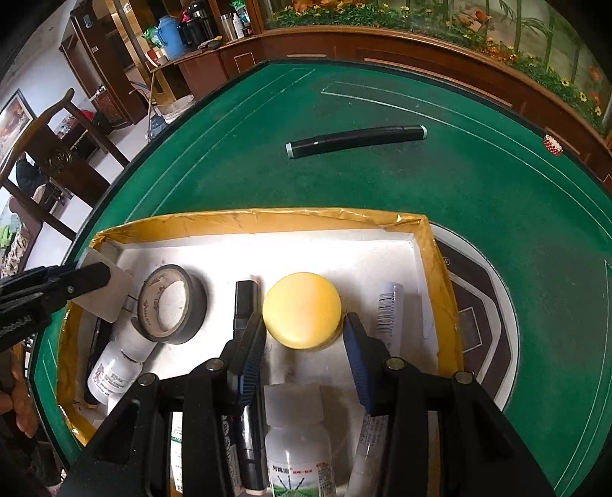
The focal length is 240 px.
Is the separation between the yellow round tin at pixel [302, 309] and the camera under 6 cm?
No.
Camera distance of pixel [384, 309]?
12.9 cm.
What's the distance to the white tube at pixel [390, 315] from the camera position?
12.5 cm.
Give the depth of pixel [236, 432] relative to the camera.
9.8 cm.
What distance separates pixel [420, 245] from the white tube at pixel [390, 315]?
4.4 cm.
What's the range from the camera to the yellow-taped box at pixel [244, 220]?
14.4 cm.
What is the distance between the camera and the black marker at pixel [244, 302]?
13.9 cm.
